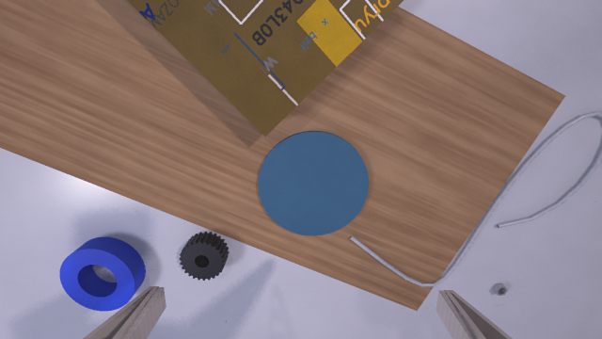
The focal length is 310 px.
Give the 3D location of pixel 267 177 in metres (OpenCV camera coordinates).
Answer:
(-0.026, 0.006, 0.243)

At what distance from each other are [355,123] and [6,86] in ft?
0.851

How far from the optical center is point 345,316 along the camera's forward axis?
0.949ft

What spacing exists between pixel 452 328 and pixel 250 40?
17.9 cm

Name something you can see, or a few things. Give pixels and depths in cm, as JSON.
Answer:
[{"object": "nut", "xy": [501, 290], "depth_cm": 27.9}, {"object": "coaster", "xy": [313, 183], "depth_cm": 24.5}, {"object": "gear", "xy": [200, 263], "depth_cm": 25.8}]

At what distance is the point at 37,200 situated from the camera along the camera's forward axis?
0.829ft

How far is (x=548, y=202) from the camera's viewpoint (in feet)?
0.839

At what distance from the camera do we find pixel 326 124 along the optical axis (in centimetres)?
23.5

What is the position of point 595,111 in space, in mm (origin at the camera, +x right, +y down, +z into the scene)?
(222, -44, 231)

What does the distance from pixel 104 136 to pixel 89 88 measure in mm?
36

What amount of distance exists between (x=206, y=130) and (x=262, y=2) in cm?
10.0

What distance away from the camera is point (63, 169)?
24.4 cm

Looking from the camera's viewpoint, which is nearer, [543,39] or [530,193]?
[543,39]

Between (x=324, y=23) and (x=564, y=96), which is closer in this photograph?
(x=324, y=23)

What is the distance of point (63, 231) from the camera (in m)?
0.261

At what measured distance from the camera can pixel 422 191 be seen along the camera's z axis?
252 mm

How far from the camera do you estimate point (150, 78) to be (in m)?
0.224

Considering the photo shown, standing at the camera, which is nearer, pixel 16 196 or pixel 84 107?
pixel 84 107
